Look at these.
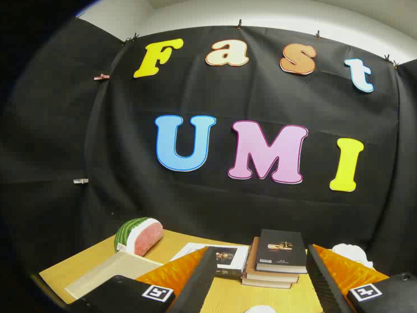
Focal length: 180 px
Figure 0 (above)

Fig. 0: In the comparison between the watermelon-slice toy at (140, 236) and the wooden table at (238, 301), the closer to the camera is the wooden table.
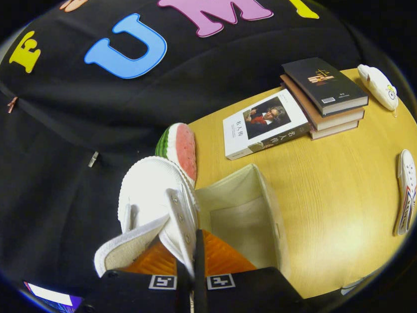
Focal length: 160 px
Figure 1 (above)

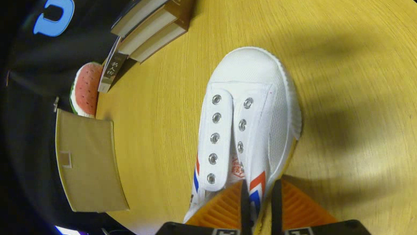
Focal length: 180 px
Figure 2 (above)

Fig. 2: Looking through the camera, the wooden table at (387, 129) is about 9.3 cm away.
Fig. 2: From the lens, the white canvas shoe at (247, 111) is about 13.6 cm away.
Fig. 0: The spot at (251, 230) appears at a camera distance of 86.5 cm.
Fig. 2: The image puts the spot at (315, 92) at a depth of 14.5 cm.
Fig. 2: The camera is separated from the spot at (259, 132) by 12.6 cm.
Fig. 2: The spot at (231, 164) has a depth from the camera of 14.2 cm.
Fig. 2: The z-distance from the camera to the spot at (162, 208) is 26.4 cm.
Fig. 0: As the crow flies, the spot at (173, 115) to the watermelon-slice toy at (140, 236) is 69.2 cm.
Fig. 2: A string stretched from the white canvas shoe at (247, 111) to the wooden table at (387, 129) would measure 12.8 cm.
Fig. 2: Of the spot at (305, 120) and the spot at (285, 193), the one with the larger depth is the spot at (305, 120).
